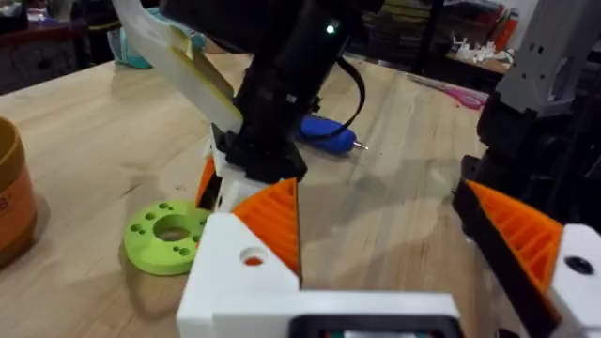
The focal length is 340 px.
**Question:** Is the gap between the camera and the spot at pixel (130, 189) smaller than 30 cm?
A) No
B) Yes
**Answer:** A)

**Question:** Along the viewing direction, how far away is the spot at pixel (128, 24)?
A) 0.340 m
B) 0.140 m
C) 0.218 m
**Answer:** C)

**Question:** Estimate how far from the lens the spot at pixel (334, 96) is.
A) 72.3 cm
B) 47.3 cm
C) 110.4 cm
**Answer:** A)

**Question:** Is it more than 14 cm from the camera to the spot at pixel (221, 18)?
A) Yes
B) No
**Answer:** A)

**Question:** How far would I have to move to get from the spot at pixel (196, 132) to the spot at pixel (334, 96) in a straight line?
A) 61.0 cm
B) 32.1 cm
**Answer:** B)

